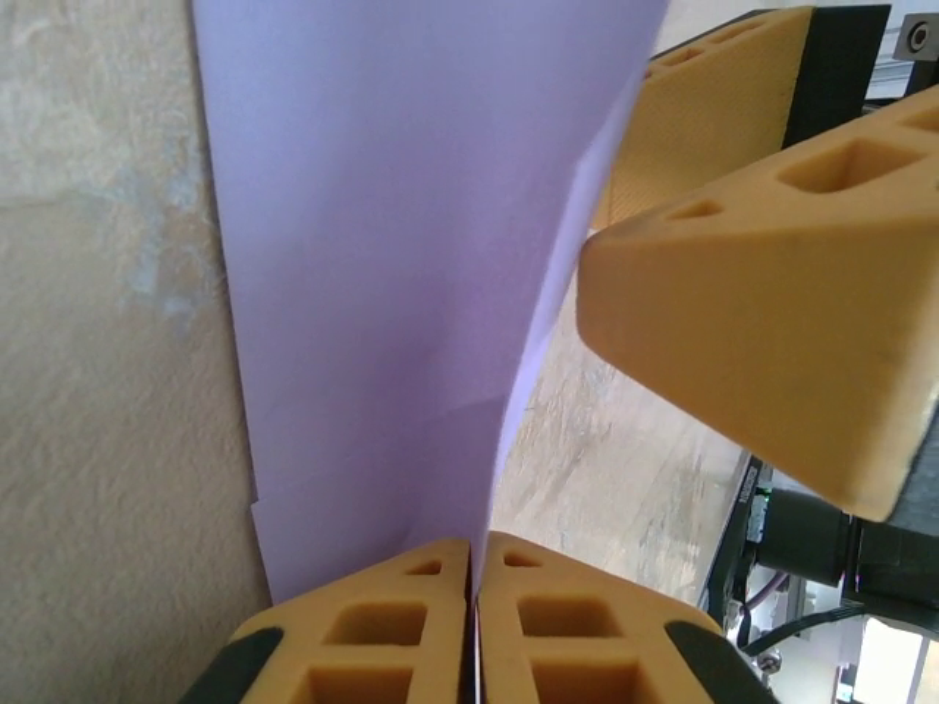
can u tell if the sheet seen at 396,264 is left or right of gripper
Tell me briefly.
Left, judging by the image.
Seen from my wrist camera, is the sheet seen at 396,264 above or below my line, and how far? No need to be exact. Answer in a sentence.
It's 5 cm up.
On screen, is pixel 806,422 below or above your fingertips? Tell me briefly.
In the image, pixel 806,422 is above the fingertips.
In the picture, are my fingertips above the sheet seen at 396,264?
No.
